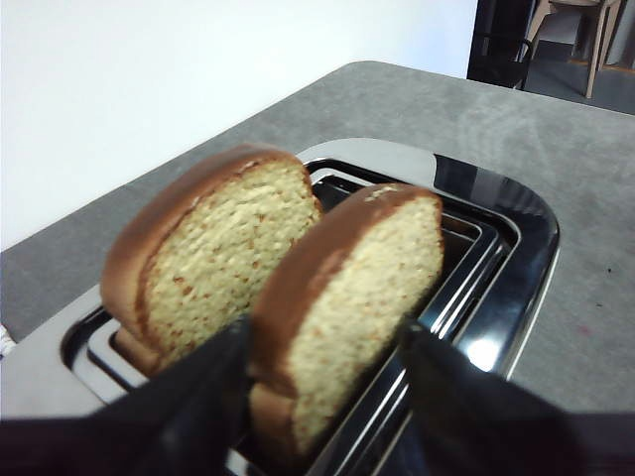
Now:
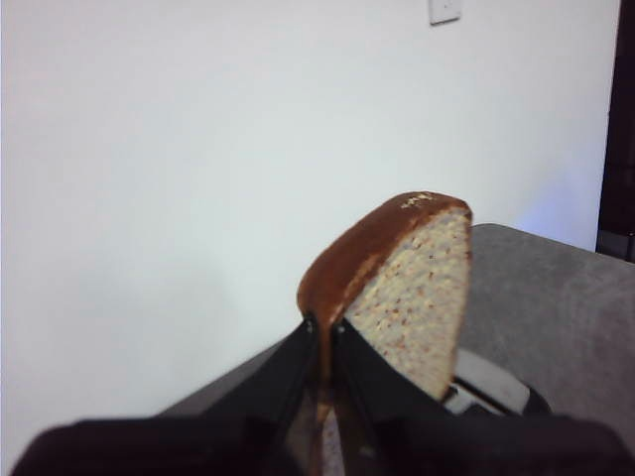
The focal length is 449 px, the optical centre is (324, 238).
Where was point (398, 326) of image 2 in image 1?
moved
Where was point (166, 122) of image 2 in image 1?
out of view
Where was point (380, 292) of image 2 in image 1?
moved
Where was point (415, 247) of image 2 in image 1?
moved
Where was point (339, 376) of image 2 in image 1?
on the gripper
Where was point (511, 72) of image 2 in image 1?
out of view
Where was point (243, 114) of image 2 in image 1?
out of view
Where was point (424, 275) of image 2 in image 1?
moved
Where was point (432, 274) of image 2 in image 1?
moved
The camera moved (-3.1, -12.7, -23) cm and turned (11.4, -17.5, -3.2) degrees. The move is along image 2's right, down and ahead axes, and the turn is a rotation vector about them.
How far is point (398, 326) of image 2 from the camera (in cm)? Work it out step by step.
Same point in image 1: it moved, so can't triangulate
Estimated depth: about 15.8 cm
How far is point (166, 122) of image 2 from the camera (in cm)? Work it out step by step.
Same point in image 1: out of view, so can't triangulate
Estimated depth: about 60.8 cm
